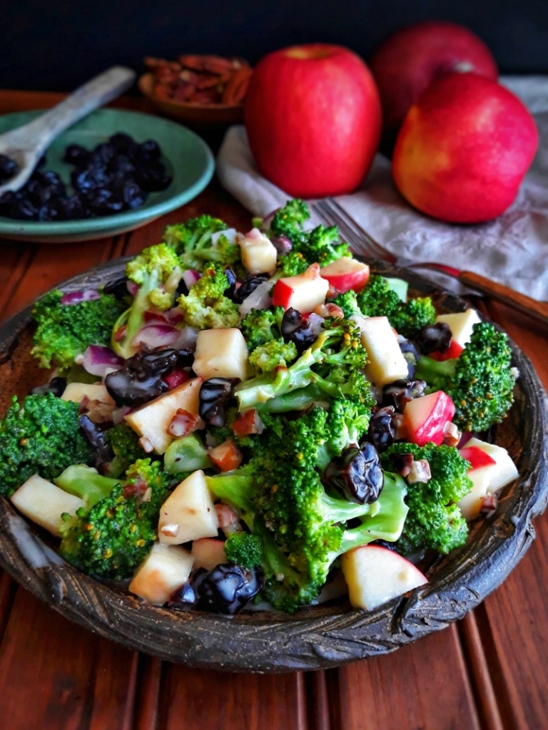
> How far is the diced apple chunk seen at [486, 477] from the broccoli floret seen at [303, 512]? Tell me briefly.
roughly 66 mm
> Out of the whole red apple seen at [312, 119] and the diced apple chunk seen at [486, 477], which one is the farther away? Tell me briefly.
That's the whole red apple.
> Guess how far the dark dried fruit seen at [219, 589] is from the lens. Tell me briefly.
263 mm, roughly.
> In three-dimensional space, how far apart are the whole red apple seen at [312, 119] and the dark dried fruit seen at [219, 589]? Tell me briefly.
They're about 262 mm apart.
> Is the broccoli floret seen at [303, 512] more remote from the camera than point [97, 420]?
nope
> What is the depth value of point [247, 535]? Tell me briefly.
Somewhere near 276 mm.
